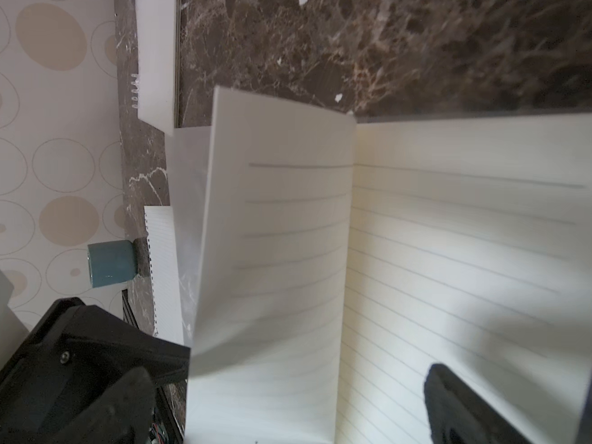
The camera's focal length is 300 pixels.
Taking depth into account, the surface at (143, 53) and the surface at (543, 321) are 45.3cm apart.
Taking depth into account, the surface at (518, 356) and the surface at (354, 80) are 11.3cm apart.
Taking depth into account, the surface at (538, 301) and the surface at (51, 317) are 23.9cm apart.
From the viewpoint of this photo, the surface at (543, 321) is 9.1cm away.
The distance from the camera to the surface at (354, 80) is 13.4cm.
